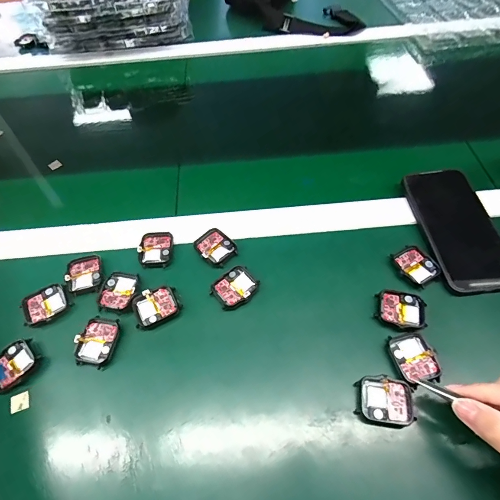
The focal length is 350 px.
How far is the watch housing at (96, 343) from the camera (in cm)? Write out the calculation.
Endpoints: (97, 317), (98, 369)
Actual span ≈ 5.1 cm
Apparent span = √((98 − 97)² + (369 − 317)²) = 52 px
Depth = focal length × actual span ÷ apparent span = 350 × 5.1 ÷ 52 = 34.3 cm
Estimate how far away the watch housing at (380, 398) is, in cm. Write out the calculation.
Endpoints: (356, 401), (413, 401)
Actual span ≈ 4.9 cm
Apparent span = 413 − 356 = 57 px
Depth = focal length × actual span ÷ apparent span = 350 × 4.9 ÷ 57 = 30.1 cm
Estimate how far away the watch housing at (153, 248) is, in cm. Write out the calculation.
Endpoints: (137, 250), (173, 250)
Actual span ≈ 4.1 cm
Apparent span = 173 − 137 = 36 px
Depth = focal length × actual span ÷ apparent span = 350 × 4.1 ÷ 36 = 39.9 cm
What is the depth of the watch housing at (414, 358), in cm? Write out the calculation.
Endpoints: (397, 335), (416, 384)
Actual span ≈ 4.8 cm
Apparent span = √((416 − 397)² + (384 − 335)²) = 53 px
Depth = focal length × actual span ÷ apparent span = 350 × 4.8 ÷ 53 = 31.7 cm
